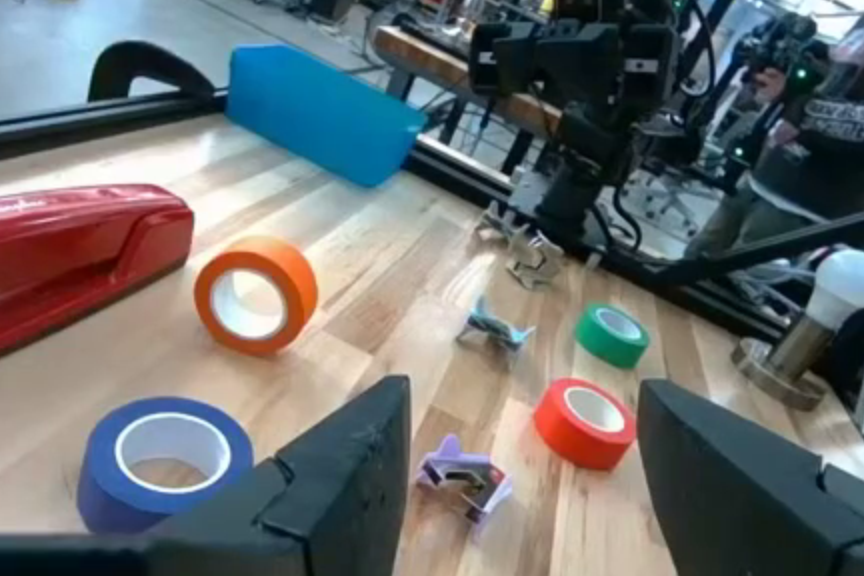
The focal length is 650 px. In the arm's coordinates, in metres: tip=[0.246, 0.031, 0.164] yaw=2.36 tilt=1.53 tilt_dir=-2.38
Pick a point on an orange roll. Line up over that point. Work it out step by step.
Orange roll: at (253, 329)
Going straight down, the gripper lands: below the picture
Offset right in the picture ≈ -0.083 m
Offset up in the picture ≈ 0.239 m
Picture right, in the arm's axes = (cos(yaw), sin(yaw)) = (cos(2.36), sin(2.36)) = (-0.710, 0.704)
Picture up, in the arm's axes = (-sin(yaw), cos(yaw)) = (-0.704, -0.710)
Move = offset right × picture right + offset up × picture up = -0.083 × (-0.710, 0.704) + 0.239 × (-0.704, -0.710) = (-0.109, -0.228) m
Goal = tip + move = (0.246, 0.031) + (-0.109, -0.228) = (0.137, -0.197) m
Distance to move = √((-0.109)² + (-0.228)²) = 0.253 m
Lined up to begin with (within 0.02 m)? 0.253 ≥ 0.02, so no
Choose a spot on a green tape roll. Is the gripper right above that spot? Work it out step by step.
Green tape roll: at (613, 337)
Going straight down, the gripper lands: below the picture
Offset right in the picture ≈ 0.171 m
Offset up in the picture ≈ 0.397 m
Picture right, in the arm's axes = (cos(yaw), sin(yaw)) = (cos(2.36), sin(2.36)) = (-0.710, 0.704)
Picture up, in the arm's axes = (-sin(yaw), cos(yaw)) = (-0.704, -0.710)
Move = offset right × picture right + offset up × picture up = 0.171 × (-0.710, 0.704) + 0.397 × (-0.704, -0.710) = (-0.401, -0.161) m
Goal = tip + move = (0.246, 0.031) + (-0.401, -0.161) = (-0.155, -0.130) m
Distance to move = √((-0.401)² + (-0.161)²) = 0.432 m
Lined up (within 0.02 m)? 0.432 ≥ 0.02, so no
